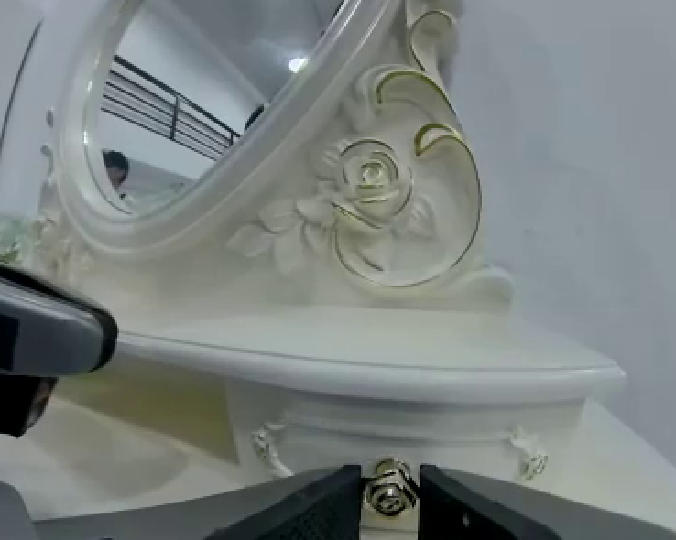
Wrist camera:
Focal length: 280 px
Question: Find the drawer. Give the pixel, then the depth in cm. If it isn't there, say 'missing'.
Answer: [339, 420], 9 cm

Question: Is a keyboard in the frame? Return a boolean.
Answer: False

